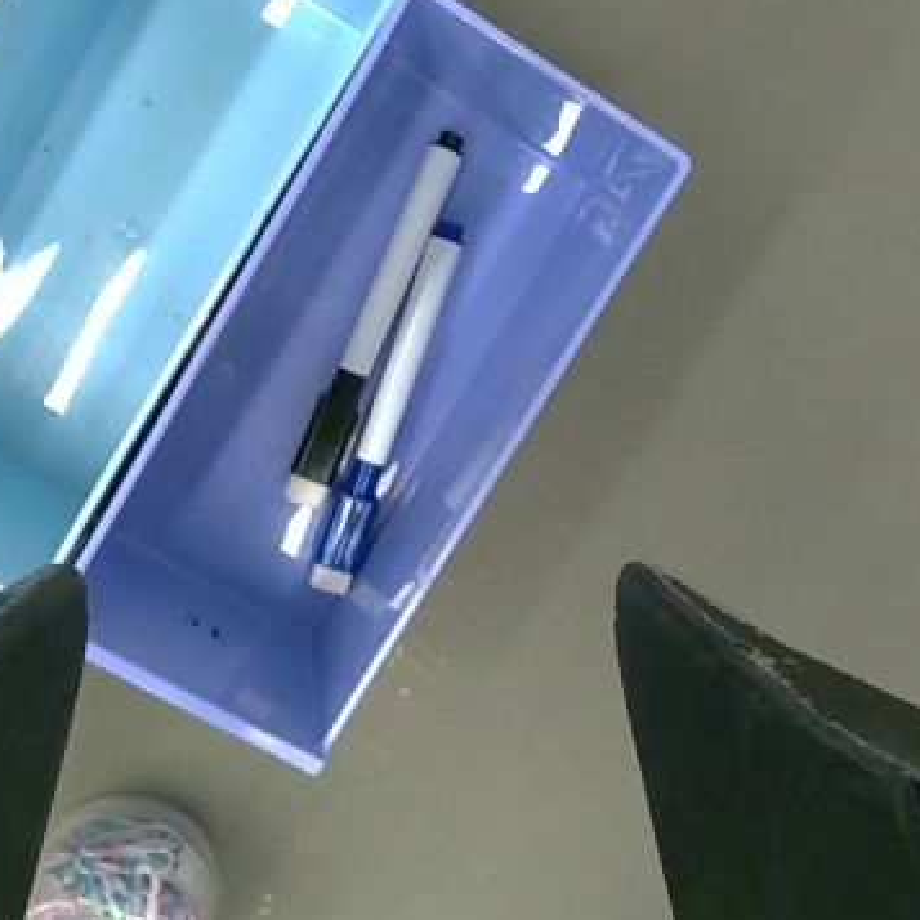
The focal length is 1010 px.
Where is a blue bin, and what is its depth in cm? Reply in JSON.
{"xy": [176, 27], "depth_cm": 27.7}
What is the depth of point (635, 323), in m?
0.299
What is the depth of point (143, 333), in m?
0.292
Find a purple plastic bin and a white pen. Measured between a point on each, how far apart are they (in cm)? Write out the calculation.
Purple plastic bin: at (210, 619), depth ≈ 28.0 cm
White pen: at (349, 537), depth ≈ 29.2 cm
Offset in the image plane ≈ 4.4 cm
Depth offset = 29.2 - 28.0 = 1.2 cm
Straight-line distance = sqrt(offset in the image plane^2 + depth offset^2) = sqrt(4.4^2 + 1.2^2) = 4.6 cm
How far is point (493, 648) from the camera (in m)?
0.315
